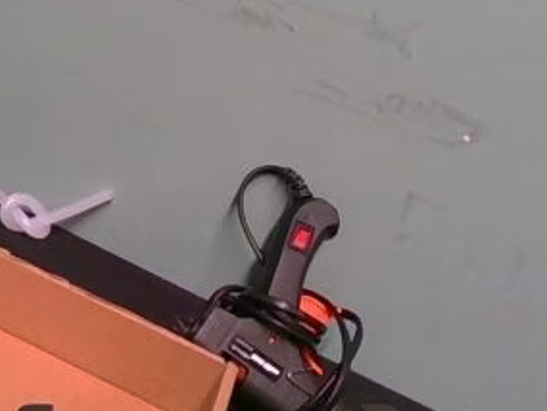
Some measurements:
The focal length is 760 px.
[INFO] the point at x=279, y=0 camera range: 14.8 in
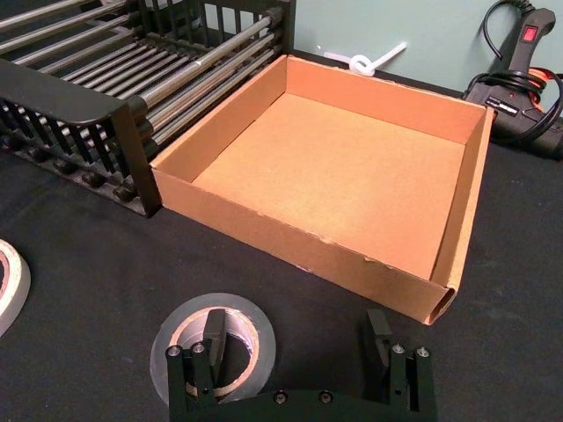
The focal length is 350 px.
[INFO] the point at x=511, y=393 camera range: 6.9 in
